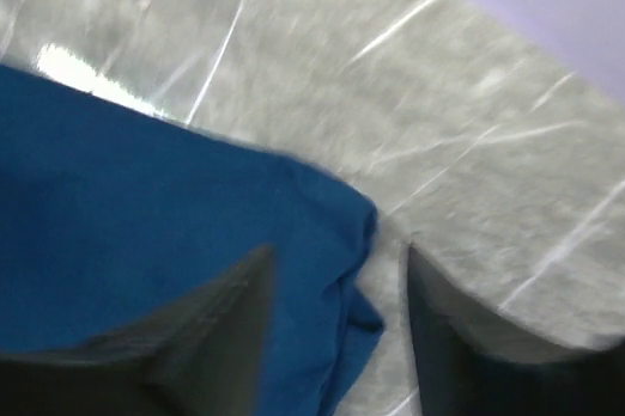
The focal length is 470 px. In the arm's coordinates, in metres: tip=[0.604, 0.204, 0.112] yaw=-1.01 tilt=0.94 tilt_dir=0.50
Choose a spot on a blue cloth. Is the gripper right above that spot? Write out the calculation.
Blue cloth: at (102, 209)
Spot straight below the gripper: (328, 246)
Gap right in the image ≈ -0.108 m
Gap up in the image ≈ 0.017 m
Image right, in the arm's axes = (cos(yaw), sin(yaw)) = (cos(-1.01), sin(-1.01)) = (0.532, -0.847)
Image up, in the arm's axes = (-sin(yaw), cos(yaw)) = (0.847, 0.532)
Move = gap right × image right + gap up × image up = -0.108 × (0.532, -0.847) + 0.017 × (0.847, 0.532) = (-0.043, 0.101) m
New position = tip + move = (0.604, 0.204) + (-0.043, 0.101) = (0.561, 0.305) m
Distance to move = √((-0.043)² + 0.101²) = 0.110 m
Lined up (within 0.02 m)? 0.110 ≥ 0.02, so no
